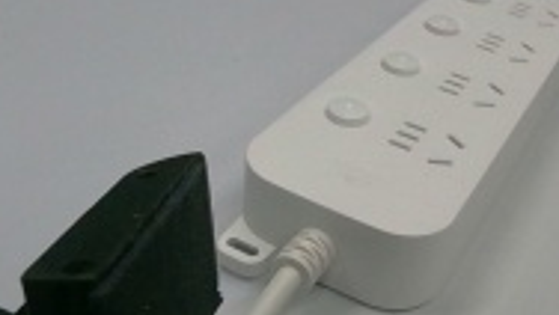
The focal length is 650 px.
Give the 3D distance separating the spot at pixel (530, 239) and the strip at pixel (423, 129). Tell me briefly.

My estimate is 2.1 inches.

How far does the strip at pixel (423, 129) lie from the point of view of this shot? Tell me briefly.

About 8.4 inches.

Q: distance between the spot at pixel (474, 126) and the spot at pixel (197, 135)? Tell me briefly.

4.2 inches

what depth is the spot at pixel (197, 135) at
Tell me briefly.

Its depth is about 10.2 inches.

Find the distance between the spot at pixel (55, 277) and the camera. Tell me briefly.

2.9 inches or so.

